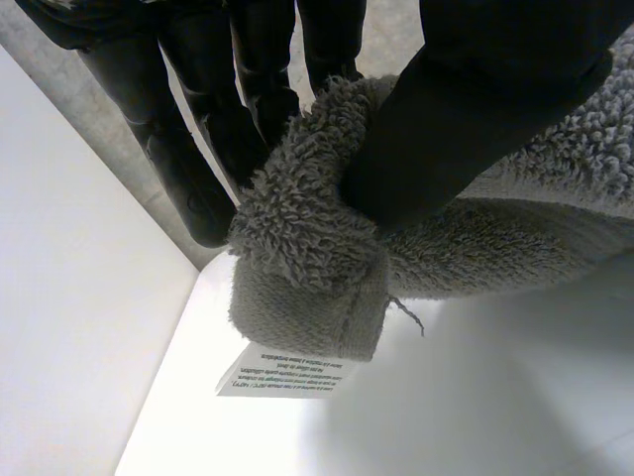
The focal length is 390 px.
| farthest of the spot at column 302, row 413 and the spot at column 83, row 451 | the spot at column 83, row 451 |
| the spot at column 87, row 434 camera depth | 12.7 in |
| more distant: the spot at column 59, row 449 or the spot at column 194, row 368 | the spot at column 194, row 368 |
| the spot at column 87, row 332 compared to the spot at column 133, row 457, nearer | the spot at column 133, row 457 |
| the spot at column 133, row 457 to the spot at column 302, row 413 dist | 7.4 in |
